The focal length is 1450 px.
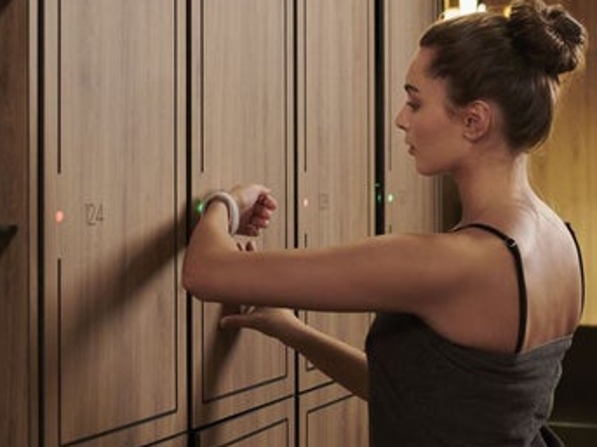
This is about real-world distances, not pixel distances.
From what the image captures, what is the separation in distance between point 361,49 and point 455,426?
5.31ft

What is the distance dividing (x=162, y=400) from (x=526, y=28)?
1.02 metres

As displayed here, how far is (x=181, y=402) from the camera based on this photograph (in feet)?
9.37

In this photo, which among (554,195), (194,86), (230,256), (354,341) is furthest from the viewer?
(554,195)

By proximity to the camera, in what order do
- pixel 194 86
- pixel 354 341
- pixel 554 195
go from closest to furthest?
pixel 194 86 < pixel 354 341 < pixel 554 195

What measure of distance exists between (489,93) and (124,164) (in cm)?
71

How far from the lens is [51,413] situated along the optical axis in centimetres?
245

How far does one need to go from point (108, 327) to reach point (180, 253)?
28cm

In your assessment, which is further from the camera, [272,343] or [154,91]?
[272,343]

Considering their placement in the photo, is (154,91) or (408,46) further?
(408,46)

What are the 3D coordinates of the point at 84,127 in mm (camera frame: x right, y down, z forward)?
(-369, -166, 2508)

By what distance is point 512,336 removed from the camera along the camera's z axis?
2181 millimetres

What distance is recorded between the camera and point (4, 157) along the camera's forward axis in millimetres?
2383

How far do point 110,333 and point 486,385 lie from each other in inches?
29.4

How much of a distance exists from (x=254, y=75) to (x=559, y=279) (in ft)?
3.38

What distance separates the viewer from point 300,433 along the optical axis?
3372 millimetres

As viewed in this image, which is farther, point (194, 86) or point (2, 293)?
point (194, 86)

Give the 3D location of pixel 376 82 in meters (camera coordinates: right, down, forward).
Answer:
(0.20, -0.37, 3.75)

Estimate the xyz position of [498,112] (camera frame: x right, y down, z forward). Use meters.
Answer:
(0.32, -0.18, 2.29)

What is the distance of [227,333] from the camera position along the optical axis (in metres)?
3.01

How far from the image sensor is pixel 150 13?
270 cm

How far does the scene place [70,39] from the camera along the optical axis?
246 cm

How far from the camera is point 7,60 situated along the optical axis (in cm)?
238
